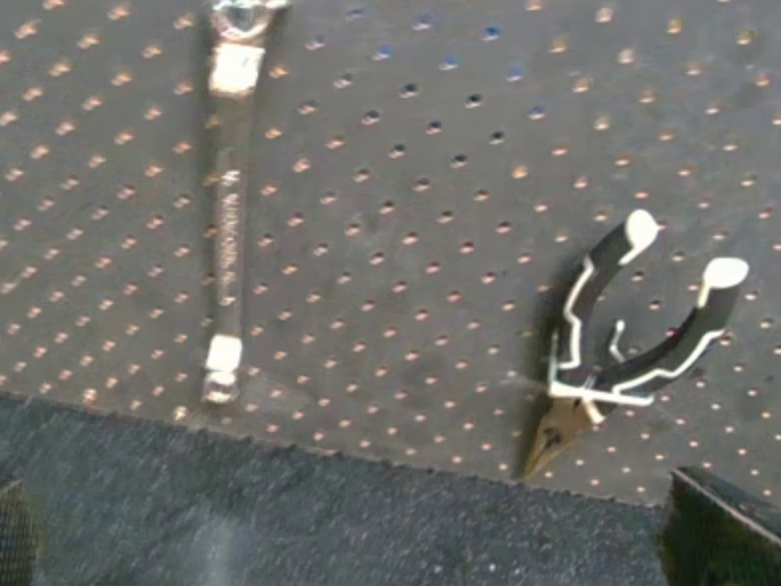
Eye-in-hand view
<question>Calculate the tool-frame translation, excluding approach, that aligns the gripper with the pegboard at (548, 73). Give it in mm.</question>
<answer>Right by 70 mm, then up by 34 mm.</answer>
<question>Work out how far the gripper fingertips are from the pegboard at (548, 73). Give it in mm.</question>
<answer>205 mm.</answer>
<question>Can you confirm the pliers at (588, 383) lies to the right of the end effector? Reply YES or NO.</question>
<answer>YES.</answer>
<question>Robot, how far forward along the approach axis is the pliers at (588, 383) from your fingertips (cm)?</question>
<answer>17.3 cm.</answer>
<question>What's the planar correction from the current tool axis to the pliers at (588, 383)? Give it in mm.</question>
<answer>Right by 103 mm, then down by 96 mm.</answer>
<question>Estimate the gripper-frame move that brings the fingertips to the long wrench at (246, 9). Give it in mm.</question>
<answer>Left by 41 mm, then up by 58 mm, then forward by 169 mm.</answer>
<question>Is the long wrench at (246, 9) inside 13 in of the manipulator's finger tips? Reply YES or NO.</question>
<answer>YES.</answer>
